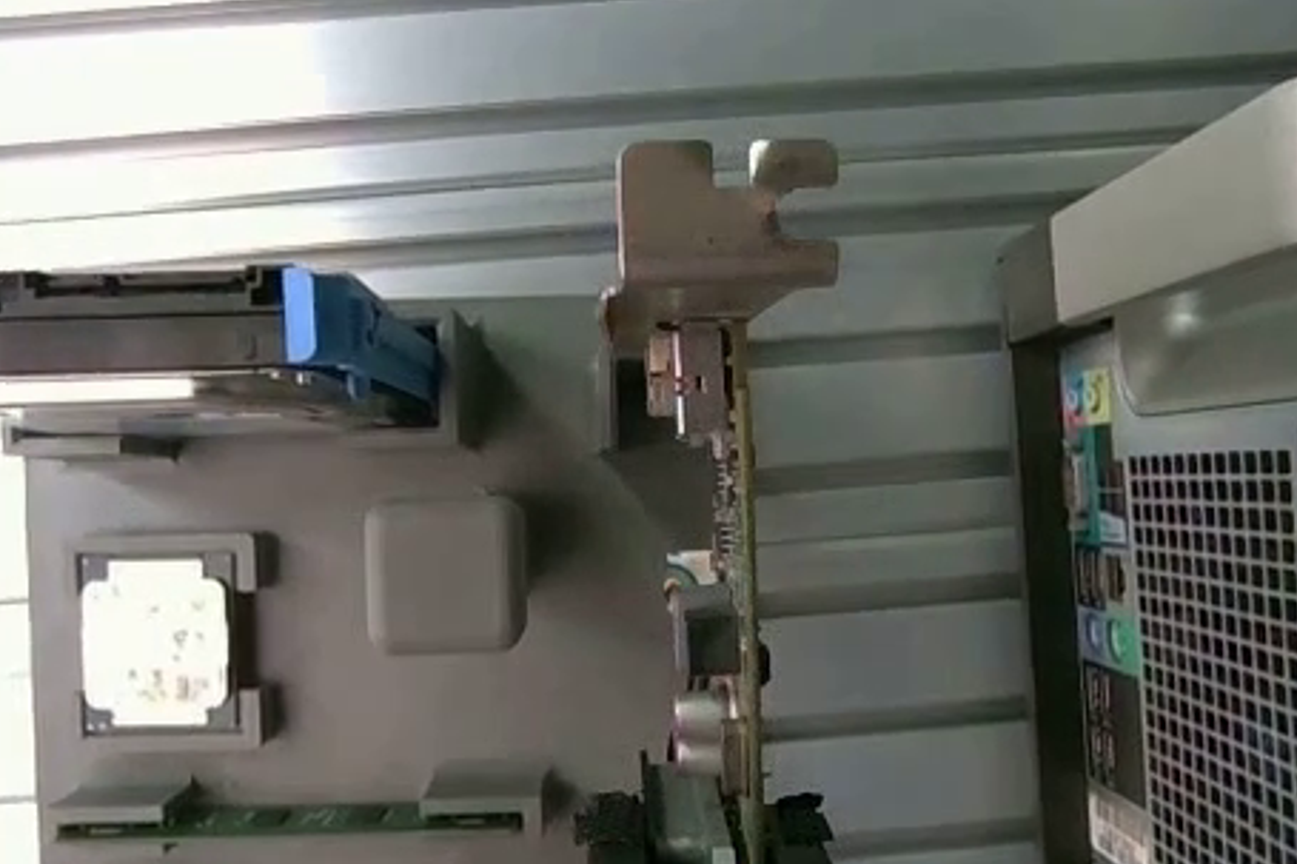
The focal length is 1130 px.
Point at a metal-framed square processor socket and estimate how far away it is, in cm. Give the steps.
Pixel: (161, 597)
Endpoints: (170, 534), (173, 747)
Span in pixels = sqrt((173 - 170)**2 + (747 - 534)**2) = 213 px
Real span ~ 6.4 cm
Depth = focal length * real span / span in pixels = 1130 * 6.4 / 213 = 34.0 cm
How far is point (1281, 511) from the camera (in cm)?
23.1
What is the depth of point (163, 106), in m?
0.353
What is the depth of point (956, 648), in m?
0.358
